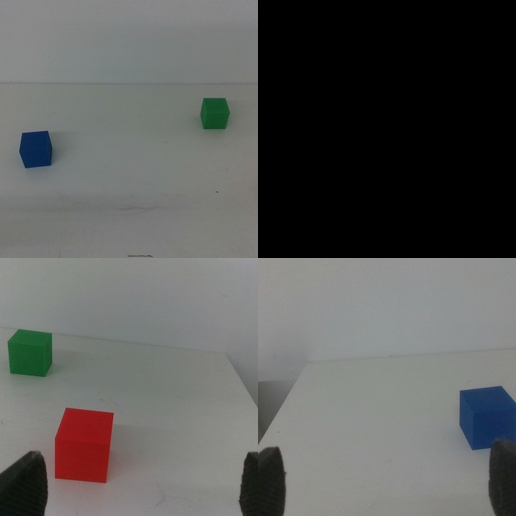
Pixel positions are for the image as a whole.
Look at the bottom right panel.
The blue cube near [488, 417] within 600 millimeters of the fingers' ends? Return a boolean.

True

